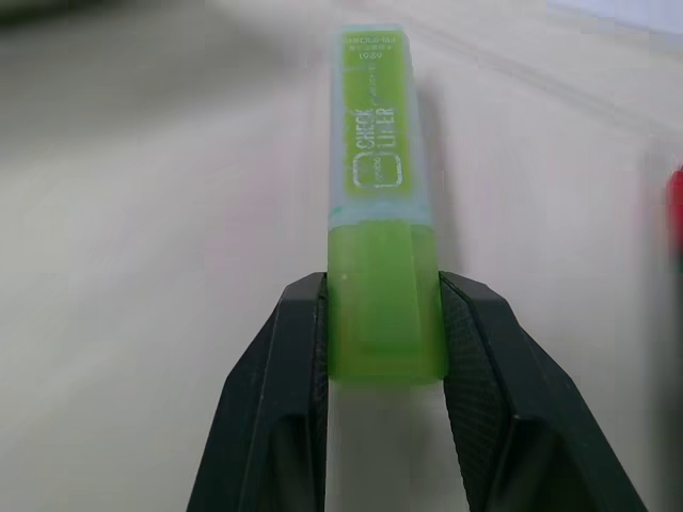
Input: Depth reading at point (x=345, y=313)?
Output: 8.4cm.
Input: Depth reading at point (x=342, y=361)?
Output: 8.0cm.
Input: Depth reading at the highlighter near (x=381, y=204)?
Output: 9.6cm.
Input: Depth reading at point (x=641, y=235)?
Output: 12.3cm.
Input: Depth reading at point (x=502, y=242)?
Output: 12.0cm.
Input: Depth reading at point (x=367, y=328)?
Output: 8.1cm.
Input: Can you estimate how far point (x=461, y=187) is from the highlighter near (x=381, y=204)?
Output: 4.7cm.
